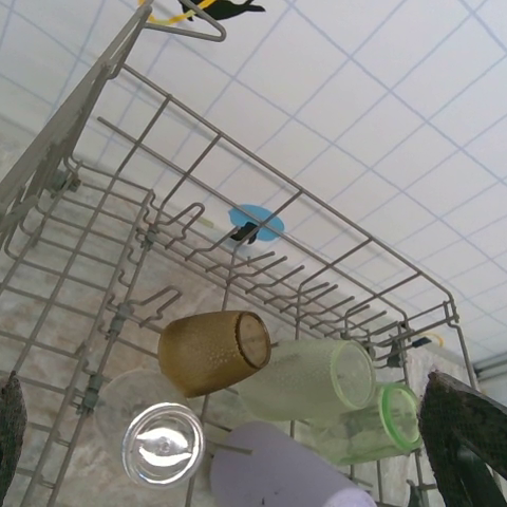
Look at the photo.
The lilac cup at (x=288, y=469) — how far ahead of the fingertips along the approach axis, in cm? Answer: 13.3 cm forward.
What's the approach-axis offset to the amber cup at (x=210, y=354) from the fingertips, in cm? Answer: Estimated 19.5 cm.
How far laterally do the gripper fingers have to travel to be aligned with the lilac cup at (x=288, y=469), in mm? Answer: It's 52 mm to the right.
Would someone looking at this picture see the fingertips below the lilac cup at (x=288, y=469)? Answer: No.
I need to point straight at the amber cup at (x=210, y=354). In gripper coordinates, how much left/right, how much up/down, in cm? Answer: Go 0.9 cm to the left and 15.5 cm down.
